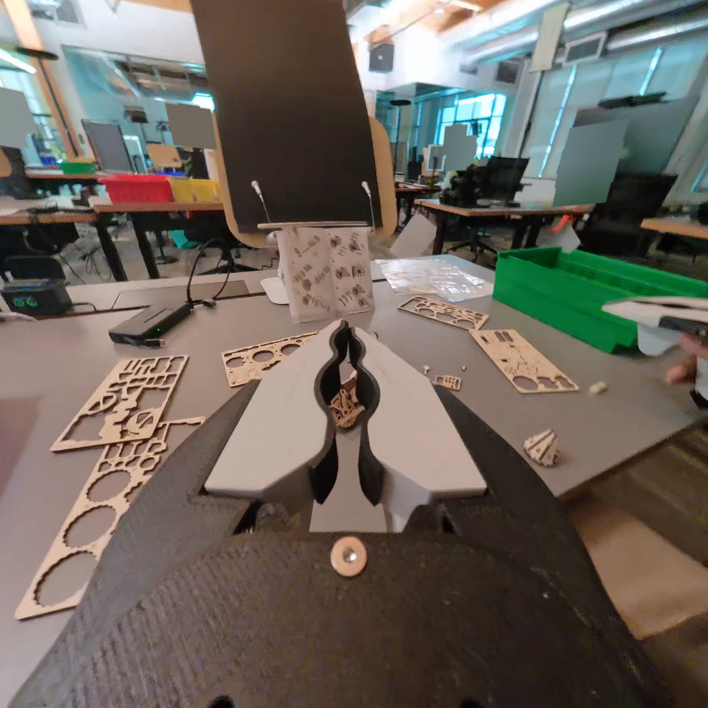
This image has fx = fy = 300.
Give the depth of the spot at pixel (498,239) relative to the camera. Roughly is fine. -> 477 centimeters.
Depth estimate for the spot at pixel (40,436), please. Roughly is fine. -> 31 centimeters.
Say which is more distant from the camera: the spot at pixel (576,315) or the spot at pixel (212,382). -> The spot at pixel (576,315).
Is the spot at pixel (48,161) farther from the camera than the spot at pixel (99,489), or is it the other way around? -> The spot at pixel (48,161).
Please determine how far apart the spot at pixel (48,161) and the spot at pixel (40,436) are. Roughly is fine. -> 531 centimeters.
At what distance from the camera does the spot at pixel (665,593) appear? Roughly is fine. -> 28 centimeters.
